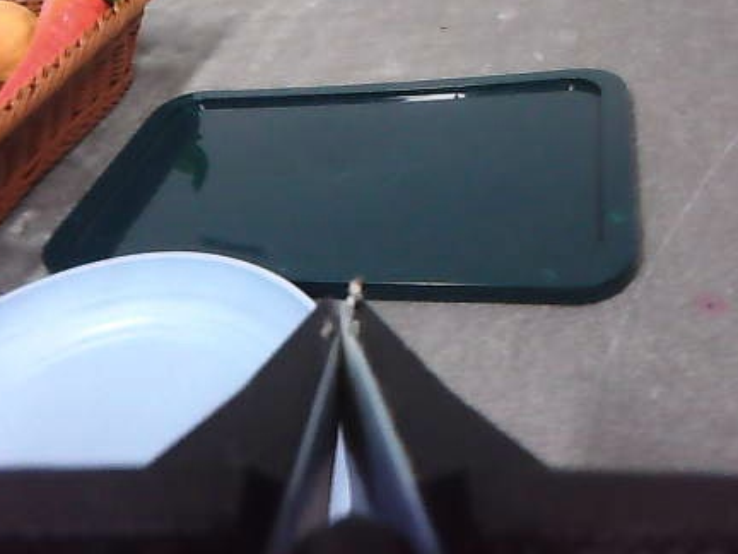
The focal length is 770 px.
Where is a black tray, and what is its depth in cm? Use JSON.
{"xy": [451, 188], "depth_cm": 34.7}
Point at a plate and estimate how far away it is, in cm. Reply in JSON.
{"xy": [98, 361], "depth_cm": 30.6}
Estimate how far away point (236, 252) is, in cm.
34.2
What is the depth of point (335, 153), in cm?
39.2
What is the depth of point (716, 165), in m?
0.327
